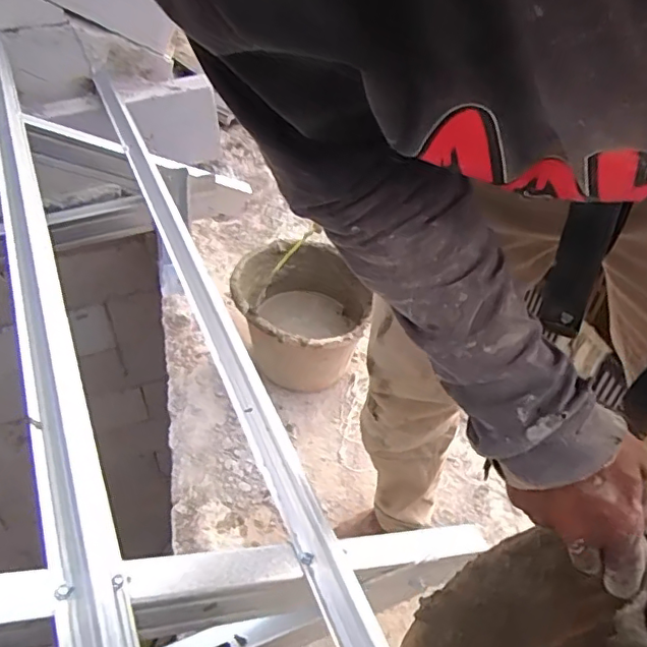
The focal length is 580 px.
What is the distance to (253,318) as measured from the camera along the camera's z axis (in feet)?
3.188

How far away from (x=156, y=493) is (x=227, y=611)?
204.8cm

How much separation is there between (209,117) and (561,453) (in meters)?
1.311

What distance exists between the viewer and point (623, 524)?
1.136 feet

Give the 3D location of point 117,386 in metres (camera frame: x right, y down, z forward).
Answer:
(-0.678, 0.205, 1.876)

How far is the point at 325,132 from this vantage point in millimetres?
306

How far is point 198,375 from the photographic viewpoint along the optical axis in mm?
1081

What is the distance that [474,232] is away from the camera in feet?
1.177

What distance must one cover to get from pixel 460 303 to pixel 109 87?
1242mm

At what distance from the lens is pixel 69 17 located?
1.324m

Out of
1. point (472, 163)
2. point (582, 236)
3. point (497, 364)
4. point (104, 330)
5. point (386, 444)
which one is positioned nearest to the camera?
point (472, 163)

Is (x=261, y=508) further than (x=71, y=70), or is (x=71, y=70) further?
(x=71, y=70)

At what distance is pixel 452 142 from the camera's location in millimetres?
244

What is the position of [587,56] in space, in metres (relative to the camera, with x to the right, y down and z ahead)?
(0.079, -0.080, 0.177)

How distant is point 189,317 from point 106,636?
828mm

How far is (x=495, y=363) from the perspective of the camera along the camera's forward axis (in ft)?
1.154

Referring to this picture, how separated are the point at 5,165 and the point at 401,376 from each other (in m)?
0.689

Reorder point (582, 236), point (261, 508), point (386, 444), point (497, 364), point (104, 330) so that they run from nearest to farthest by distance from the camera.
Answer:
point (497, 364) → point (582, 236) → point (386, 444) → point (261, 508) → point (104, 330)

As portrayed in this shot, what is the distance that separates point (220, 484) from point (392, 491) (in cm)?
28.7

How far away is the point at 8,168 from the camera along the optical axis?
853mm

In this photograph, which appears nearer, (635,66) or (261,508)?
(635,66)

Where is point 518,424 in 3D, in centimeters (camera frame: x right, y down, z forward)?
(11.5, 6.0, 35.1)

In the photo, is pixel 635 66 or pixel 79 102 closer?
pixel 635 66
